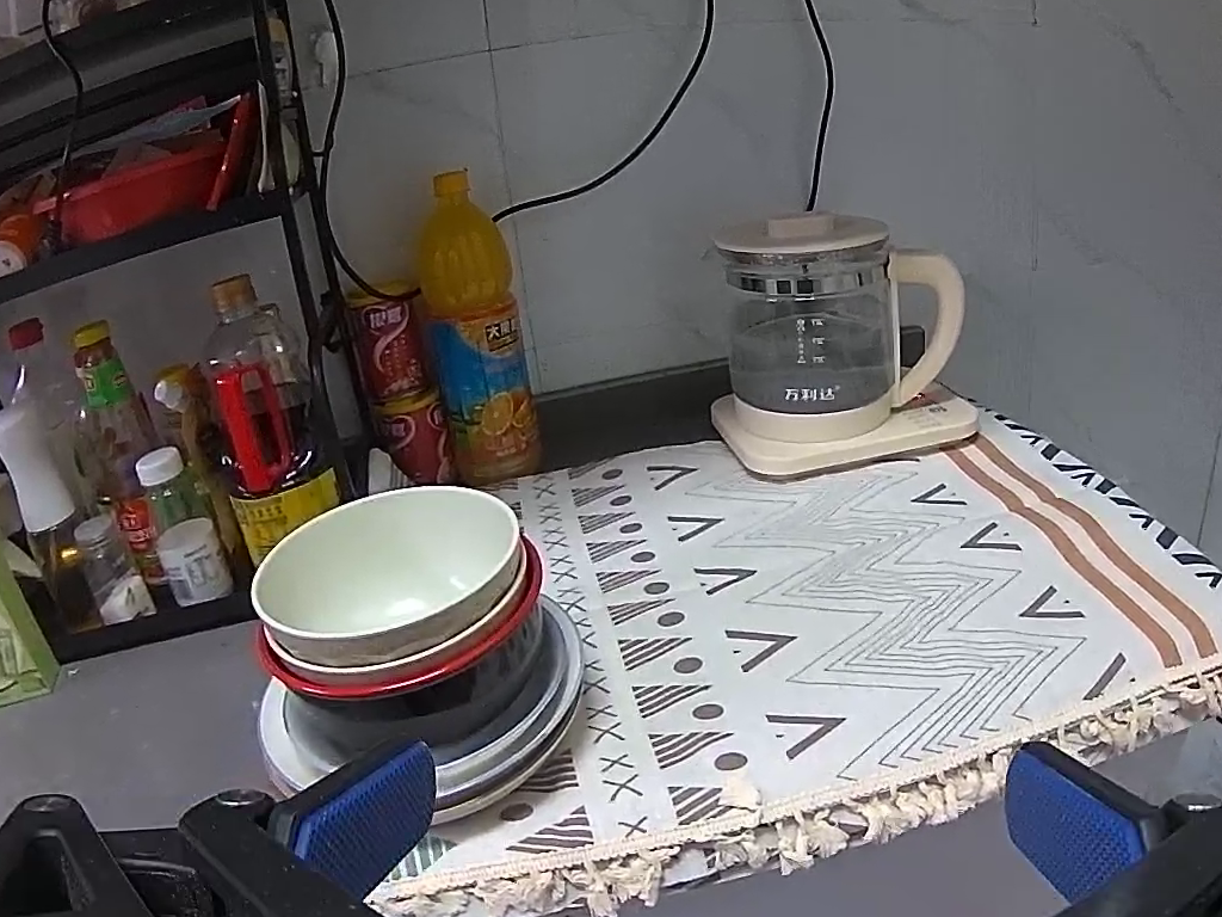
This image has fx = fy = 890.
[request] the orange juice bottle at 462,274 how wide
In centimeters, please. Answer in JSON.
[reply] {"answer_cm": 7.8}
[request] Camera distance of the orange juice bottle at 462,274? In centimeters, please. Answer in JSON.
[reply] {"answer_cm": 69.3}
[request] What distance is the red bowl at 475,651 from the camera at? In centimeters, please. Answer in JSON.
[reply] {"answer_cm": 41.5}
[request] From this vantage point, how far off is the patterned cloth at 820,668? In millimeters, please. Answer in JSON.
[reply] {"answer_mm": 539}
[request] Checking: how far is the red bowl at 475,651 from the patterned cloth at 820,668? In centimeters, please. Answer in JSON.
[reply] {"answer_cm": 22.0}
